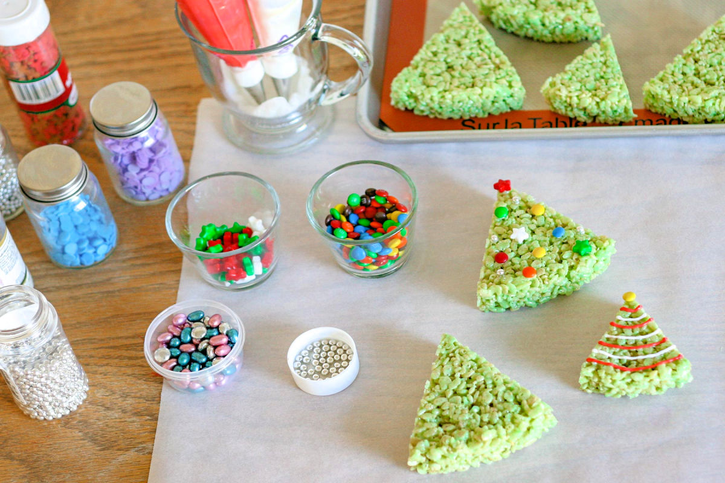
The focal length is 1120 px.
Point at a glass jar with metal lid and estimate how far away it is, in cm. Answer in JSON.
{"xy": [66, 206], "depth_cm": 86.3}
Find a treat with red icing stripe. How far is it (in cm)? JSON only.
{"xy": [633, 357], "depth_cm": 79.7}
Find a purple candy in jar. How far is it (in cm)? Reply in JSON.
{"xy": [135, 144], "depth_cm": 89.4}
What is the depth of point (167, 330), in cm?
85.3
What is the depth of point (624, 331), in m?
0.812
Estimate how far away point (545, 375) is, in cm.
81.5
